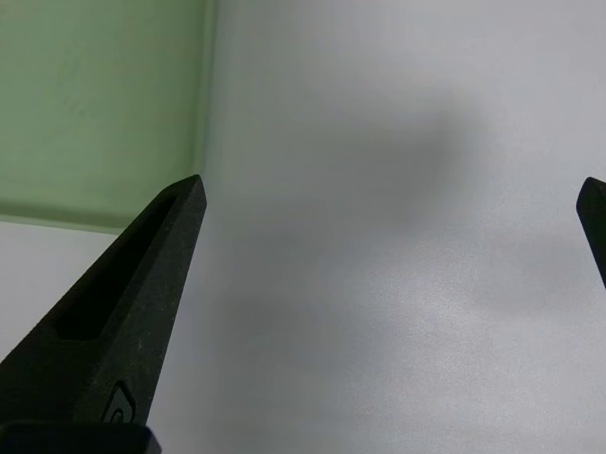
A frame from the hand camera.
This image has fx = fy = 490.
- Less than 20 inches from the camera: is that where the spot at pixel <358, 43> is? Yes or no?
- yes
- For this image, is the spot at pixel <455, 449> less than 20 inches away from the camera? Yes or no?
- yes
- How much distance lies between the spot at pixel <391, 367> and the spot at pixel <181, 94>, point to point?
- Close to 6.1 inches.
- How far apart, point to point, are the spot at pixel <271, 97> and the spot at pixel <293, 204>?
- roughly 1.9 inches
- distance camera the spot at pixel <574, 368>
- The camera is 8.3 inches from the spot at pixel <574, 368>.
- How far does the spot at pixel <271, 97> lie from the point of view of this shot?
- It's 8.5 inches away.
